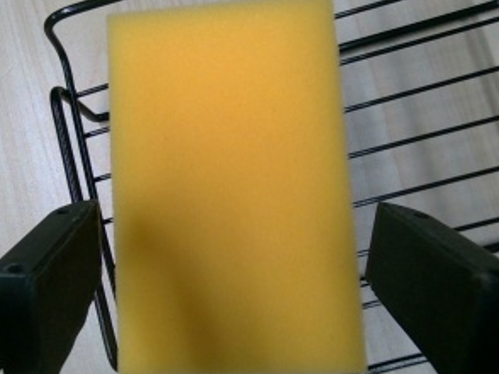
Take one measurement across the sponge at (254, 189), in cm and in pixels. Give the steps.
Real size ≈ 6.6 cm
Edges: (114, 201), (349, 181)
Size in the image = √((349 - 114)² + (201 - 181)²) = 236 px
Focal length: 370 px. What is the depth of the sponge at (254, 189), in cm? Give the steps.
Distance = focal length · real size / size in the image = 370 · 6.6 / 236 = 10.3 cm
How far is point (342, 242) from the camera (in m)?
0.096
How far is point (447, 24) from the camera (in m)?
0.168
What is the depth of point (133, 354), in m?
0.102
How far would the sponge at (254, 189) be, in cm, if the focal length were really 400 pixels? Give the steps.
Distance = focal length · real size / size in the image = 400 · 6.6 / 236 = 11.2 cm
